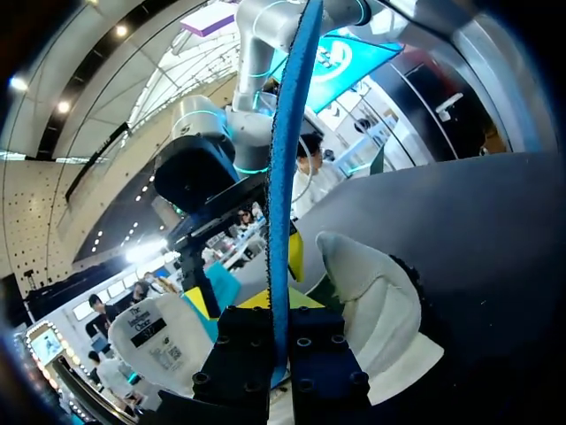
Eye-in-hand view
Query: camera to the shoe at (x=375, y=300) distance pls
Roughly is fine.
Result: 7 cm
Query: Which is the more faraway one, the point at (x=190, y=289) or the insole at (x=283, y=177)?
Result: the point at (x=190, y=289)
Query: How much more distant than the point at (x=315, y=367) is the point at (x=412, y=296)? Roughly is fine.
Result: 3 cm
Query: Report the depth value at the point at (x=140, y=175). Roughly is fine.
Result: 522 cm
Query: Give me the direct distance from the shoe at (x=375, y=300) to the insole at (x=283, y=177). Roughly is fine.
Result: 7 cm
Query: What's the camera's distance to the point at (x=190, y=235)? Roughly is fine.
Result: 19 cm
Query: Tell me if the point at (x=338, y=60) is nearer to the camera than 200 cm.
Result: yes
